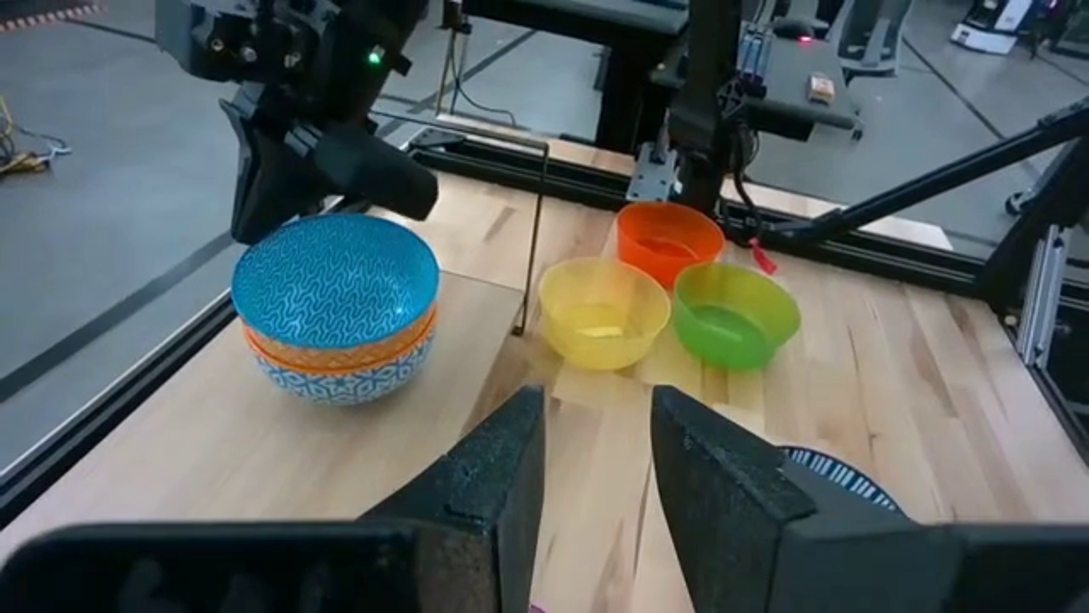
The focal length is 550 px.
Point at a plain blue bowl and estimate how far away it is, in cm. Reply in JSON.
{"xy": [334, 278], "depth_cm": 36.6}
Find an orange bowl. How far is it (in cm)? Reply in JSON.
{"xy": [341, 348], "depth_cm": 31.0}
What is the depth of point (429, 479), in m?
0.067
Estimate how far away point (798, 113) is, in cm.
95.2
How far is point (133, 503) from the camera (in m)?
0.311
